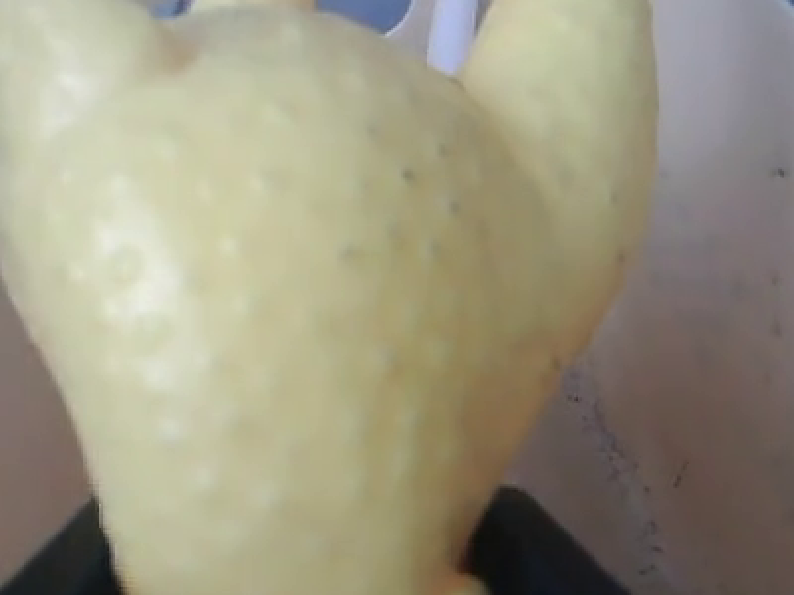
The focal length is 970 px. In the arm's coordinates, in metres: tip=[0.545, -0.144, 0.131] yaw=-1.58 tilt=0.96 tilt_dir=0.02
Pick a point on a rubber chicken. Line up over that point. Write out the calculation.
Rubber chicken: at (306, 262)
Where the gripper would land: (319, 552)
Offset right in the image ~ 0.001 m
Offset up in the image ~ 0.004 m
Image right, in the arm's axes = (cos(yaw), sin(yaw)) = (cos(-1.58), sin(-1.58)) = (-0.009, -1.000)
Image up, in the arm's axes = (-sin(yaw), cos(yaw)) = (1.000, -0.009)
Move = offset right * image right + offset up * image up = 0.001 * (-0.009, -1.000) + 0.004 * (1.000, -0.009) = (0.004, -0.001) m
New position = tip + move = (0.545, -0.144) + (0.004, -0.001) = (0.549, -0.145) m
Length of the move = sqrt(0.004**2 + (-0.001)**2) = 0.004 m
Lined up before moving (within 0.02 m)? 0.004 < 0.02, so yes
